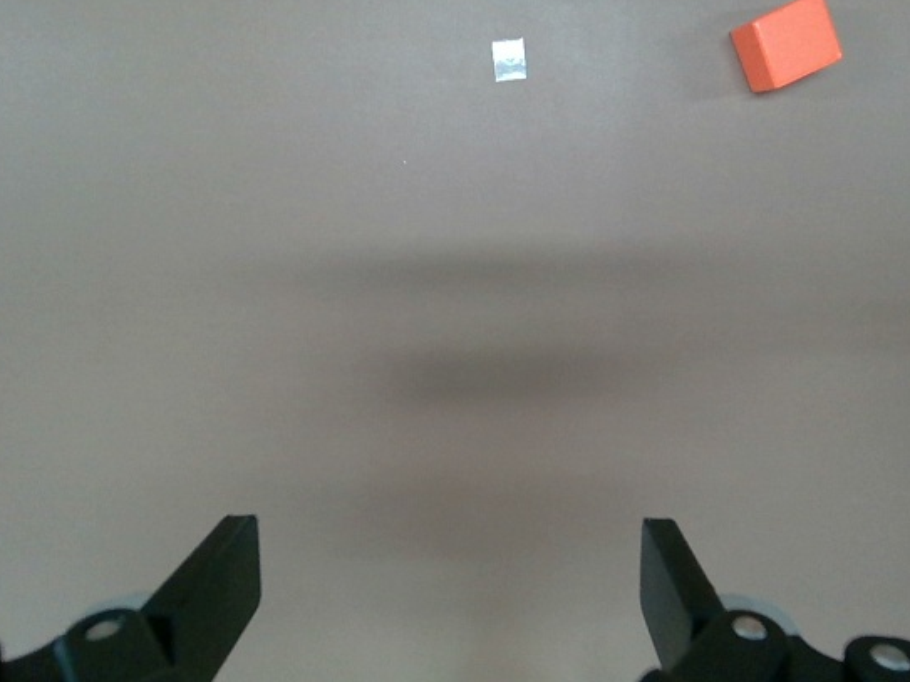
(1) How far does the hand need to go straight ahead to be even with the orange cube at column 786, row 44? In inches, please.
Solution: It's 11.7 inches.
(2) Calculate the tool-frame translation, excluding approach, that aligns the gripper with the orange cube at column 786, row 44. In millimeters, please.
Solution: It's 212 millimeters to the right and 204 millimeters up.
